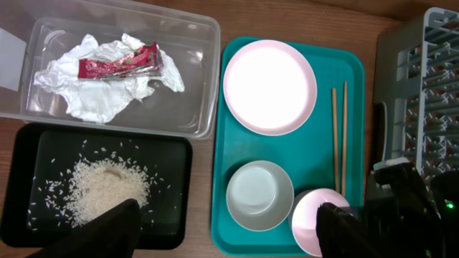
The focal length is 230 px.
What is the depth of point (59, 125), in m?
0.39
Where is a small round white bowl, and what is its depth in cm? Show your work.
Location: (260, 194)
Edge pixels: (248, 229), (271, 162)
Span in the image = sqrt((271 - 248)^2 + (229 - 162)^2) = 71 px
Real span: about 12.5 cm
Depth = focal length * real span / span in the image = 230 * 12.5 / 71 = 40.5 cm
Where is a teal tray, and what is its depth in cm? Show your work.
Location: (298, 150)
Edge pixels: (215, 145), (363, 151)
Span in the image = sqrt((363 - 215)^2 + (151 - 145)^2) = 148 px
Real span: about 30.5 cm
Depth = focal length * real span / span in the image = 230 * 30.5 / 148 = 47.4 cm
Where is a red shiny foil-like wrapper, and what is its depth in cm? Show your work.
Location: (140, 63)
Edge pixels: (78, 77), (160, 57)
Span in the image = sqrt((160 - 78)^2 + (77 - 57)^2) = 84 px
Real span: about 13.3 cm
Depth = focal length * real span / span in the image = 230 * 13.3 / 84 = 36.4 cm
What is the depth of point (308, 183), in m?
0.47
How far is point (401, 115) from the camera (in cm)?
43.6
